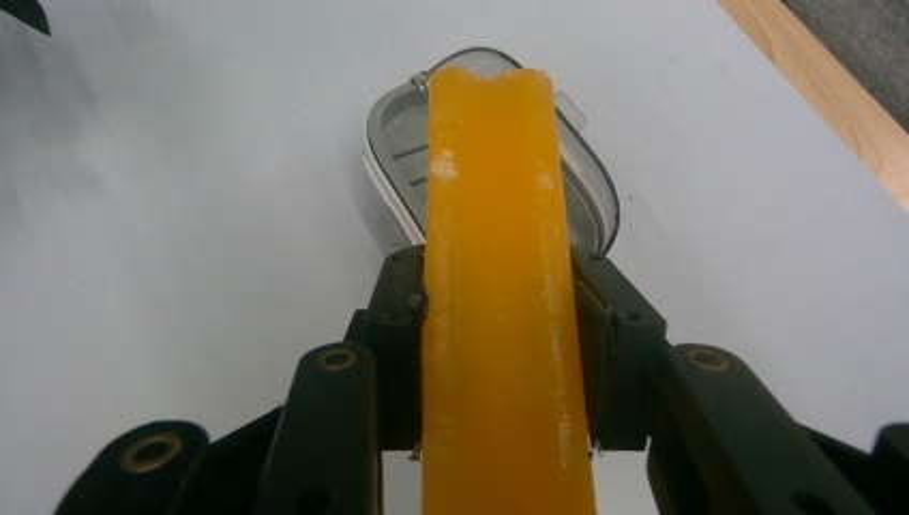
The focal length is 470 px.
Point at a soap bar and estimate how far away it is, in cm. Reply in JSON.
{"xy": [507, 451], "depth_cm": 7.6}
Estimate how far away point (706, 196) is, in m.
0.26
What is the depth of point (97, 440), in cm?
22.4
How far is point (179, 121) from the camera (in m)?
0.27
